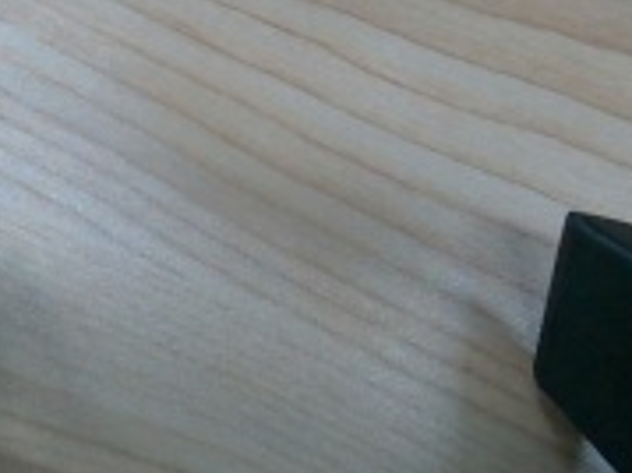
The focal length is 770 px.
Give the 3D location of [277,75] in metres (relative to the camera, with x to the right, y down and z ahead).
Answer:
(-0.007, -0.026, 0.126)

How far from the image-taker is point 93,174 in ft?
0.370

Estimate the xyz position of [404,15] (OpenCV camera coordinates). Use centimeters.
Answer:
(1.4, -3.8, 13.6)

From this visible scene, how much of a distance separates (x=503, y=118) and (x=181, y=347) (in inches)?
2.51

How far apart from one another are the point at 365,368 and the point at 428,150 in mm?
37

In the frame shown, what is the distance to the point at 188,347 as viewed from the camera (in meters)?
0.104

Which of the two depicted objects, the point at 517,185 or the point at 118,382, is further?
the point at 517,185

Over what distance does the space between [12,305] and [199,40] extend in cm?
5.4

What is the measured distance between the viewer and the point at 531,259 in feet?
0.390

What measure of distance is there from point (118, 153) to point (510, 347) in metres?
0.063

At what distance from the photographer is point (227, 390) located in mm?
102

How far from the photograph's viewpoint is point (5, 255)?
0.104 metres

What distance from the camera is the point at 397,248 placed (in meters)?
0.116

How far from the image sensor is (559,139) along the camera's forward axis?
13.0 centimetres

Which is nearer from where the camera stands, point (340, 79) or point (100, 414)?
point (100, 414)

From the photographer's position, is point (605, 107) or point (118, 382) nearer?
point (118, 382)

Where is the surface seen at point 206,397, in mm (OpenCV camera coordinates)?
(-15, 21, 101)

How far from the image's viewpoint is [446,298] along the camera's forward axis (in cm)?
11.4

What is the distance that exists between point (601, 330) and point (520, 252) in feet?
0.105

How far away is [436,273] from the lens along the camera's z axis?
115mm
